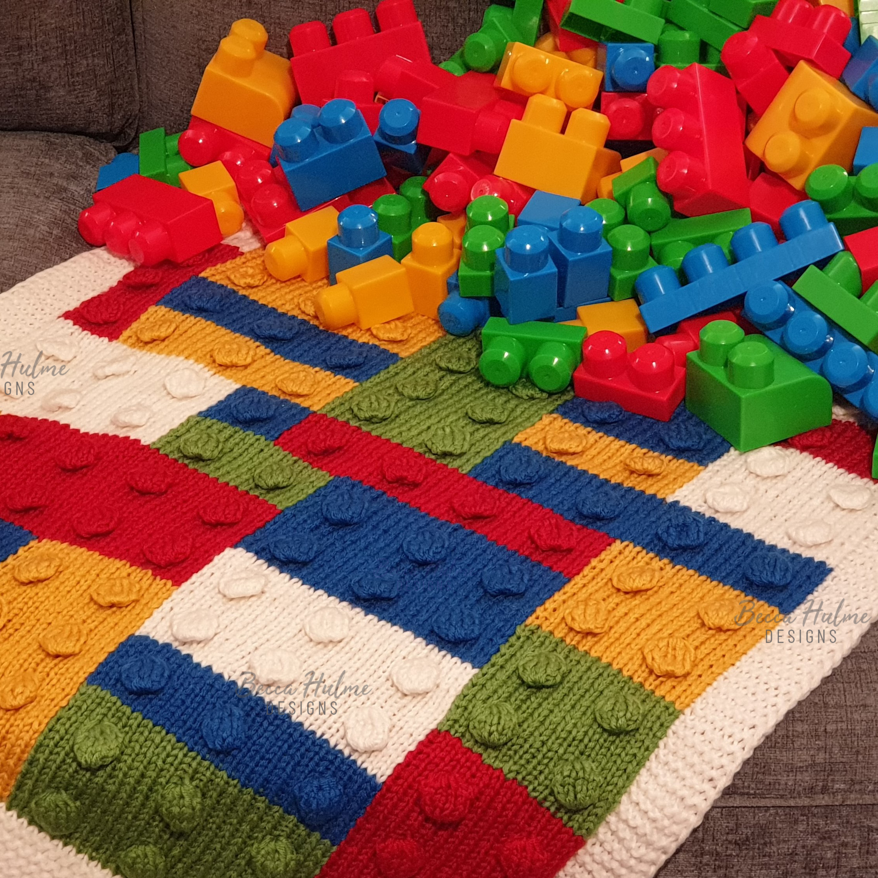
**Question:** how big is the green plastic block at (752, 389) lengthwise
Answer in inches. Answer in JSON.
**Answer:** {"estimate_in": 2.8}

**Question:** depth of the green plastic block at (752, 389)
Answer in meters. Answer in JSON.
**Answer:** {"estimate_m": 0.773}

